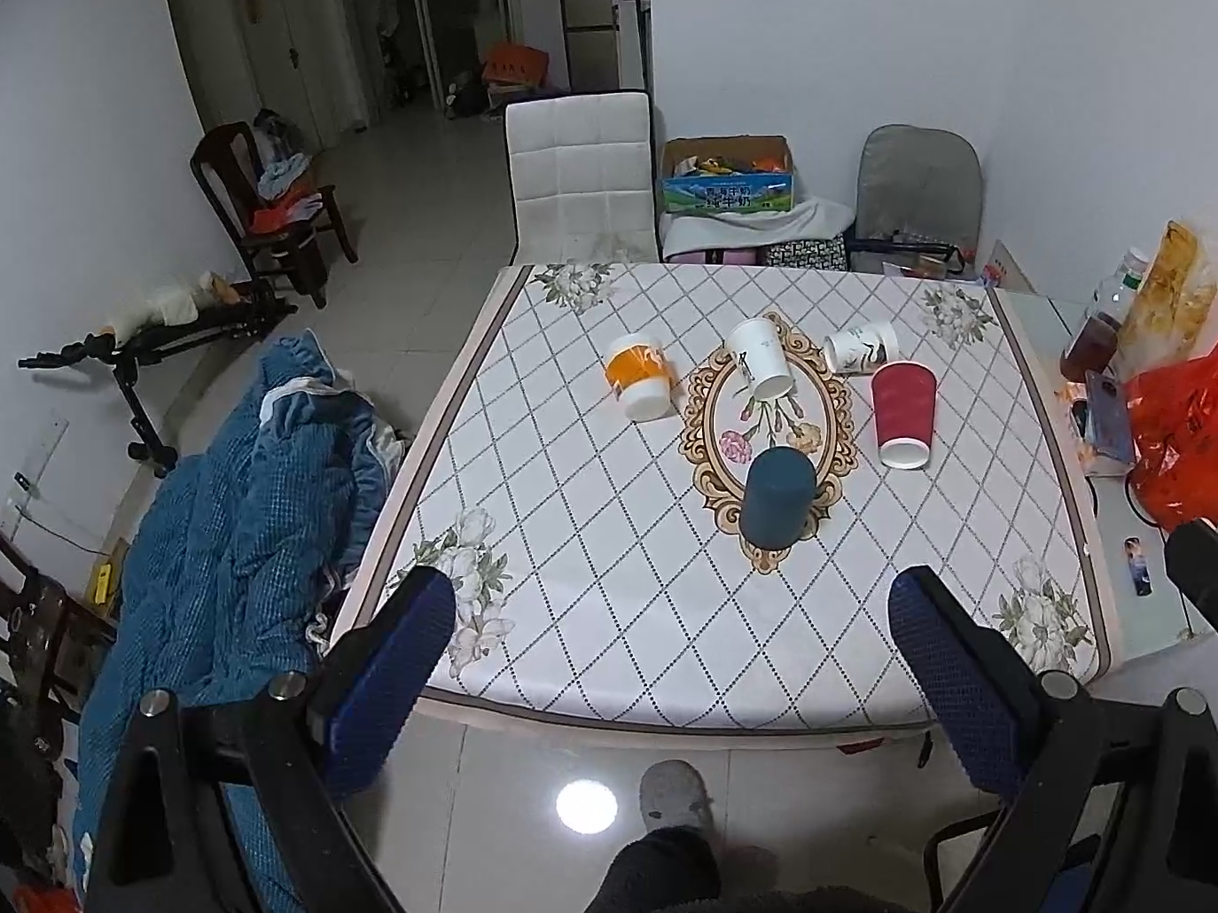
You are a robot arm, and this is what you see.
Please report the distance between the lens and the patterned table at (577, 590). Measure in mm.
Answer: 535
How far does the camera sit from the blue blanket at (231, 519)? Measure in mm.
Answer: 895
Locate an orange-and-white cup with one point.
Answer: (636, 376)
